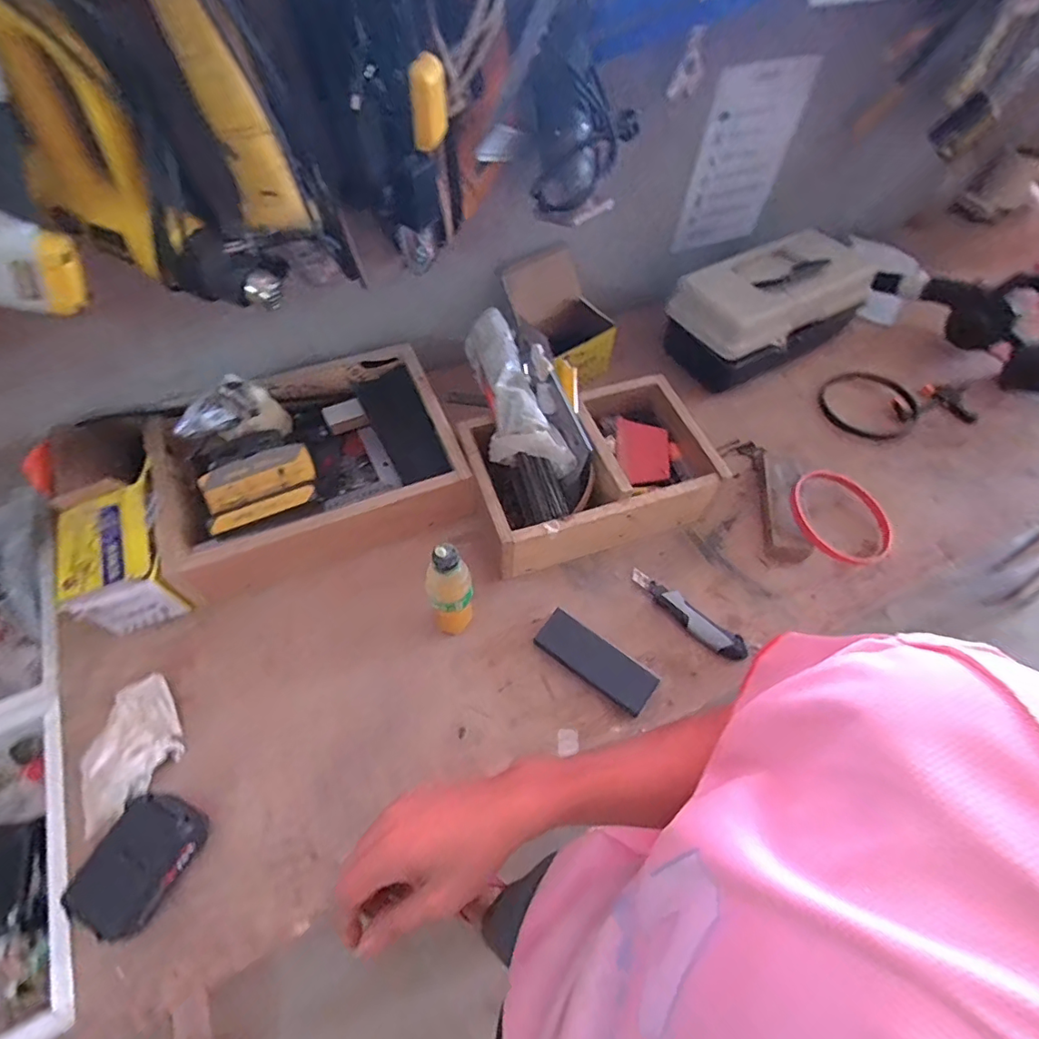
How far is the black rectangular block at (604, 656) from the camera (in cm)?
68.0
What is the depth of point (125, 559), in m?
0.640
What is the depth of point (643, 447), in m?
0.799
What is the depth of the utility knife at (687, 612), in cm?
72.5
